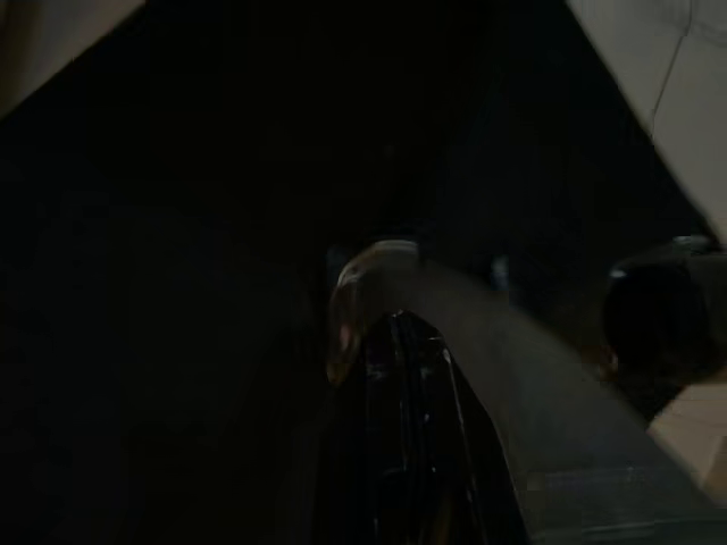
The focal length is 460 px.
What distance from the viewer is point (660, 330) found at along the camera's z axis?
0.261 m

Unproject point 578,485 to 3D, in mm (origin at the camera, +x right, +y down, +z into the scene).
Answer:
(48, 49, 103)

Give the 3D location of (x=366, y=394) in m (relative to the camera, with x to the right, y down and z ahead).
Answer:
(0.000, 0.022, 0.080)

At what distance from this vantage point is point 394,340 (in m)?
0.093

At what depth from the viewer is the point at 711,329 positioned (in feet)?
0.824

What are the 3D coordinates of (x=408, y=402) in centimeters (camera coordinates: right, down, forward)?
(0.7, 2.3, 7.8)

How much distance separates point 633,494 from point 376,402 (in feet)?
0.219

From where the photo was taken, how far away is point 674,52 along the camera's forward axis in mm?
739

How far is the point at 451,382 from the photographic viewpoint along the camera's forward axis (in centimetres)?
8.3

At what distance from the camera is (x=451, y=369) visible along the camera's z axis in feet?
0.284

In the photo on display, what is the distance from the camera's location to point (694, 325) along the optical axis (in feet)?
0.832

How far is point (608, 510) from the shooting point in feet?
0.314

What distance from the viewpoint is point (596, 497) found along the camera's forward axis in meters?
0.099
